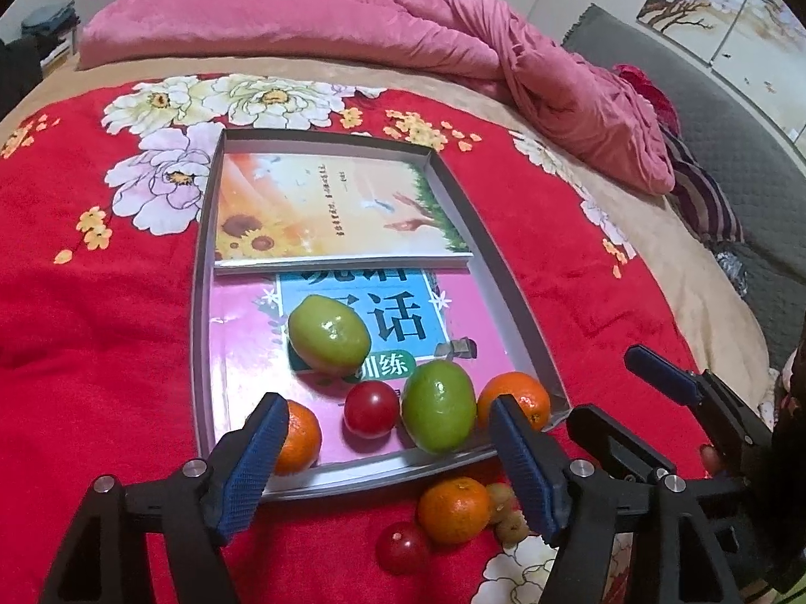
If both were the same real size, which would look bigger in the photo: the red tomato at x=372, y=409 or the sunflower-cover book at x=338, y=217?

The red tomato.

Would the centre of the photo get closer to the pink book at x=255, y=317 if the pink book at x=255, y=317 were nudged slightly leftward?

No.

